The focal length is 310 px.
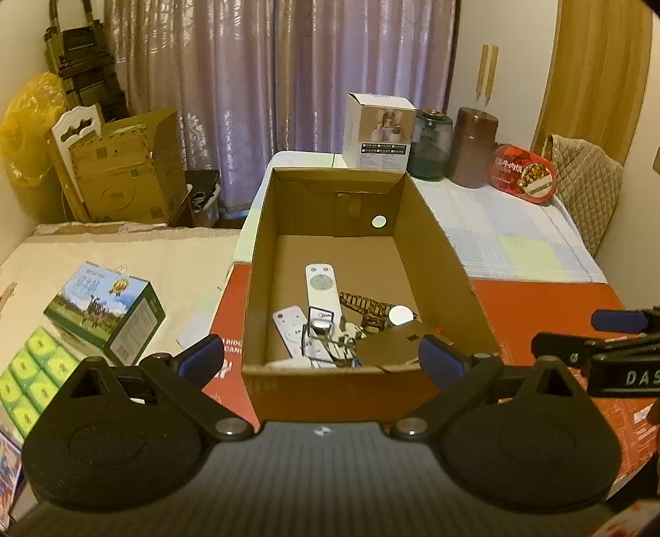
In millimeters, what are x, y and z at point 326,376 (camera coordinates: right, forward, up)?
(3, 207, -80)

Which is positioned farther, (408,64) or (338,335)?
(408,64)

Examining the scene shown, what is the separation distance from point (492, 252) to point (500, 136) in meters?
0.659

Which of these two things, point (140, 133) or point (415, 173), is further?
point (140, 133)

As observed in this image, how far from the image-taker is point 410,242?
1.483 ft

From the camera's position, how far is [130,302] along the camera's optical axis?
0.584 m

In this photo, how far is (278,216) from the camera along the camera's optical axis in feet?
1.661

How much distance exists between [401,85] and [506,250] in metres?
1.171

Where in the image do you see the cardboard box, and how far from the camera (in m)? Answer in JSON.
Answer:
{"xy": [437, 264], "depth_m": 0.357}

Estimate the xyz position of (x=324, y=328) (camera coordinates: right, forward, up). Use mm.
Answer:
(3, 371, -80)

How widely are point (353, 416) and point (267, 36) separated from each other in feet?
5.170

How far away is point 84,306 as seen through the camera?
559 mm

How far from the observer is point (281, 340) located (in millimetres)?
372

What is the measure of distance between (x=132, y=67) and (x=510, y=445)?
1991mm

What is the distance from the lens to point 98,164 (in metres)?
0.889

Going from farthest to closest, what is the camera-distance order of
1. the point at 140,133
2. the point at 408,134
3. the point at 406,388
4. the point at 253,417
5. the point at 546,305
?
1. the point at 140,133
2. the point at 408,134
3. the point at 546,305
4. the point at 253,417
5. the point at 406,388

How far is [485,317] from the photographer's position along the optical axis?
9.76 inches

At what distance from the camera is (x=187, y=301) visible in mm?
761
